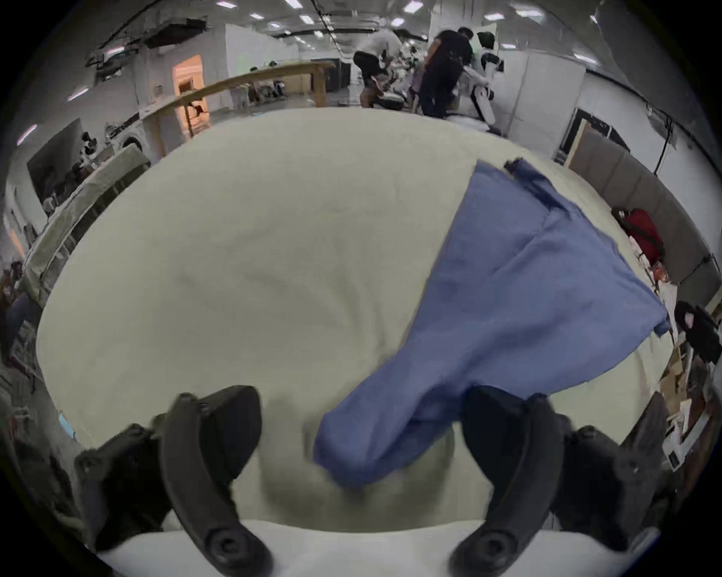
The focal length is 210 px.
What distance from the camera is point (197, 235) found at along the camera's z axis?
18.2 cm

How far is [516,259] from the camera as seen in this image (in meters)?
0.155

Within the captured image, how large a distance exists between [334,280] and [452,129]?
767 mm

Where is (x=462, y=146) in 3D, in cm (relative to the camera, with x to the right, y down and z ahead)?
(25.0, -35.1, 41.4)

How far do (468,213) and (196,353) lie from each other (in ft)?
0.929

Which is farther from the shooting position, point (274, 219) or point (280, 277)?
point (274, 219)

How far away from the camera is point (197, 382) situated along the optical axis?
0.101 meters

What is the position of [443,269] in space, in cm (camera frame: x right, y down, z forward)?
(6.6, -1.5, 16.4)

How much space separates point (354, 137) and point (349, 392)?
456 millimetres

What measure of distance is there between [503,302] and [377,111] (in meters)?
0.896

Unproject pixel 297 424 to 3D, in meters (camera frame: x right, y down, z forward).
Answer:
(-0.034, 0.073, 0.096)

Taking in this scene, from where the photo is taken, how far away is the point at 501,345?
125 millimetres

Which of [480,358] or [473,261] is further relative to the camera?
[473,261]

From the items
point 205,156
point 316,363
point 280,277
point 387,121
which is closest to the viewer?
point 316,363

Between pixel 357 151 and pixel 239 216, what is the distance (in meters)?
0.229

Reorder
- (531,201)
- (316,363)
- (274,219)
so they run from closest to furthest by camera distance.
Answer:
(316,363) < (274,219) < (531,201)

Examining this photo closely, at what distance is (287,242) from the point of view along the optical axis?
17.4cm

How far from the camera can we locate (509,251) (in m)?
0.162

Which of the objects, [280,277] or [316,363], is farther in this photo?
[280,277]

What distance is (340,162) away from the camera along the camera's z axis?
0.926ft

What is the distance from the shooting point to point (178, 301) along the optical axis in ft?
0.442

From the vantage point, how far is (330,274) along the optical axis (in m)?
0.155

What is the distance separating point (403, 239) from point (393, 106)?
148.60 inches
